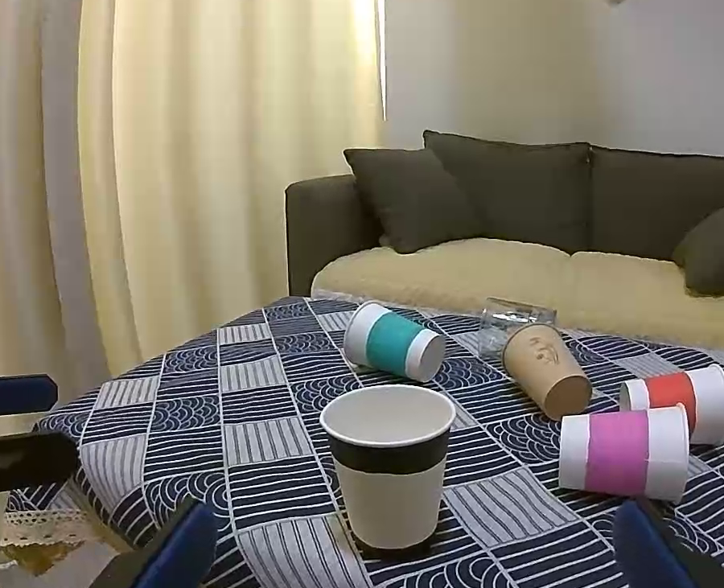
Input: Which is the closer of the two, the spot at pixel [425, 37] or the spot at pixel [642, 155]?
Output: The spot at pixel [642, 155]
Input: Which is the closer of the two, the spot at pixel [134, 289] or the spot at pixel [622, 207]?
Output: The spot at pixel [134, 289]
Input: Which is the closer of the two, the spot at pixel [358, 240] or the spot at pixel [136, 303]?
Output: The spot at pixel [136, 303]
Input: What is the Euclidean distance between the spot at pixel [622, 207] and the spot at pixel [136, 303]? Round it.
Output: ~1.3 m
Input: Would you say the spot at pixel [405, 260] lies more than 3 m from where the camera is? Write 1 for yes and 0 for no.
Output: 0
